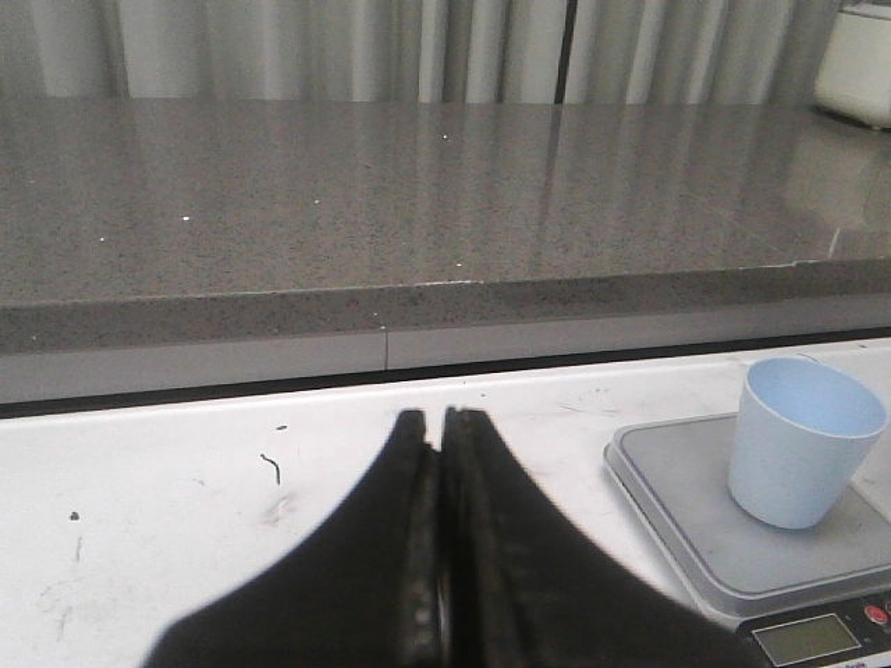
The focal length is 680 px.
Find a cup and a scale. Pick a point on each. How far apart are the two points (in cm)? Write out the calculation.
Cup: at (809, 409), depth ~ 41.5 cm
Scale: at (802, 592), depth ~ 38.1 cm
Difference in the image plane ~ 9.8 cm
Depth difference = 41.5 - 38.1 = 3.4 cm
Straight-line distance = sqrt(difference in the image plane**2 + depth difference**2) = sqrt(9.8**2 + 3.4**2) = 10.4 cm
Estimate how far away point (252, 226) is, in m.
0.623
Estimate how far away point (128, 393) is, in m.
0.539
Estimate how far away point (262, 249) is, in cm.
58.0
